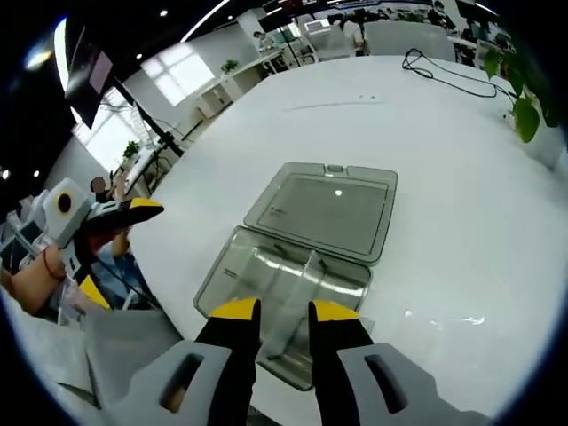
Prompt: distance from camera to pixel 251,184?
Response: 0.334m

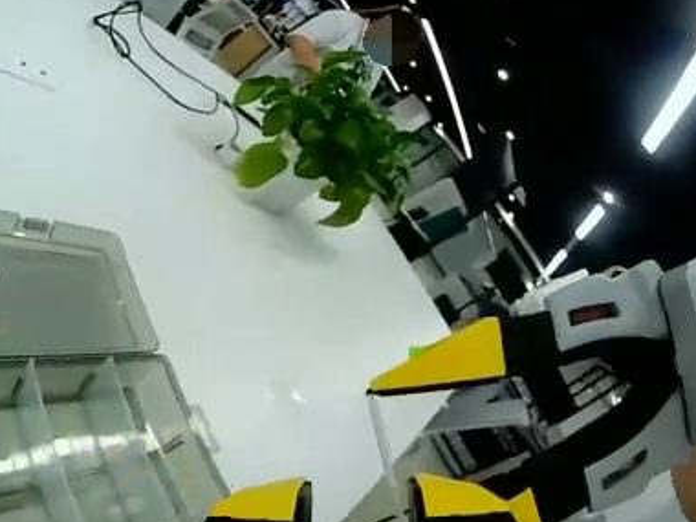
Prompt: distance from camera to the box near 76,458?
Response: 0.167m

